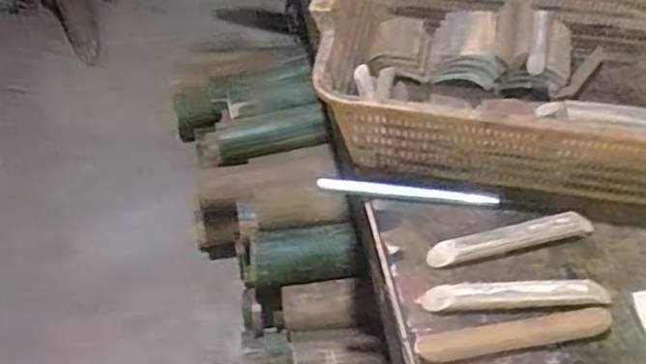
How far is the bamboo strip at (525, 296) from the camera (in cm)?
54.4
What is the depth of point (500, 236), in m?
0.585
